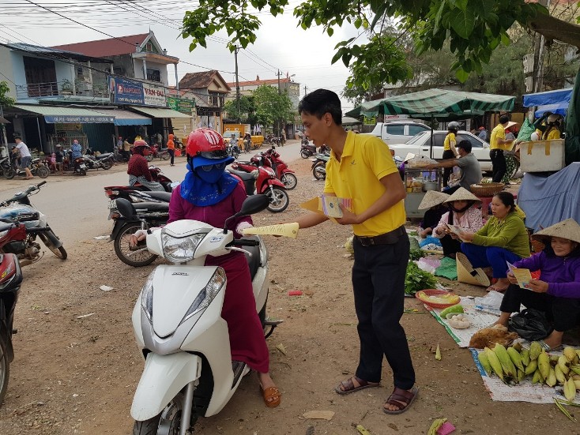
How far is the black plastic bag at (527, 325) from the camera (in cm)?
344.7
